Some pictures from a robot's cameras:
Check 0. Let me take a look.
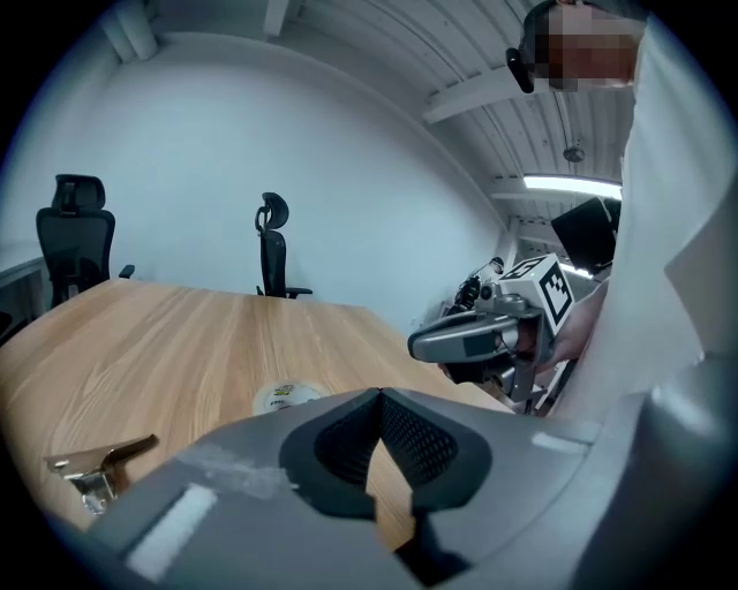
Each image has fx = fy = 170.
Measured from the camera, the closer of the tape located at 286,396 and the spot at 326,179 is the tape located at 286,396.
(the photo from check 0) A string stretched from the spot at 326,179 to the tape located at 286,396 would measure 1576 mm.
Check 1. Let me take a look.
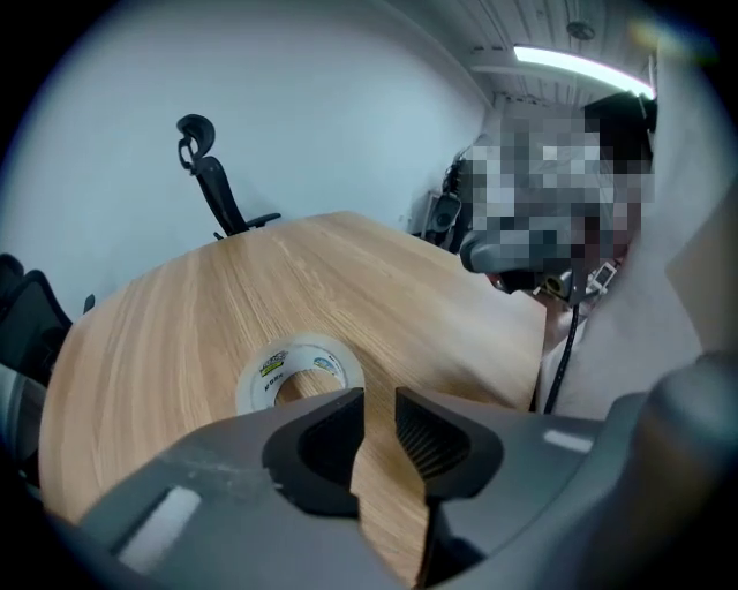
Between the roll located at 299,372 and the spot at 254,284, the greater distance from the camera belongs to the spot at 254,284.
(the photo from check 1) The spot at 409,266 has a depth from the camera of 385 mm.
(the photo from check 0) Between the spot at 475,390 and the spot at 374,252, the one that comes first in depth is the spot at 475,390.
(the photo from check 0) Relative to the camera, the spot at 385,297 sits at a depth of 1878 mm.
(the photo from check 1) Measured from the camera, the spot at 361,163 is 1275 mm away.
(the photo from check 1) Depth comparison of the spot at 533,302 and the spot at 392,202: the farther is the spot at 392,202.
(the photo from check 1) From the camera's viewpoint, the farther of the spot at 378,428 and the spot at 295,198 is the spot at 295,198.
